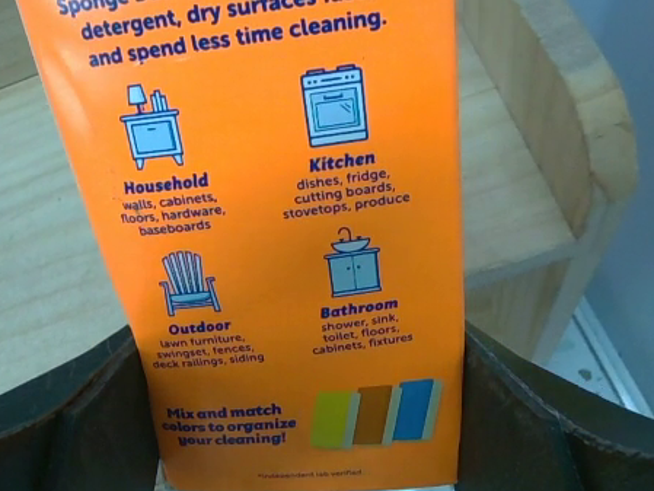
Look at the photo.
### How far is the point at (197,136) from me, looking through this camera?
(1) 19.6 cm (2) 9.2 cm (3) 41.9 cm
2

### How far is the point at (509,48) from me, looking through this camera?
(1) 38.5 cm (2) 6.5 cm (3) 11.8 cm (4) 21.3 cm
4

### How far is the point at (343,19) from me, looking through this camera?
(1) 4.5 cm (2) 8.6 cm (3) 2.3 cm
2

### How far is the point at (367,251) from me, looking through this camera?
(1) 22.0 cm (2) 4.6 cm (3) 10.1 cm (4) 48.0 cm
3

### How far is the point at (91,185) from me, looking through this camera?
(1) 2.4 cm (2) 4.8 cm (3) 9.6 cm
3

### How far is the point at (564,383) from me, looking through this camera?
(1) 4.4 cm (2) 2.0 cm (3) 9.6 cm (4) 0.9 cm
3

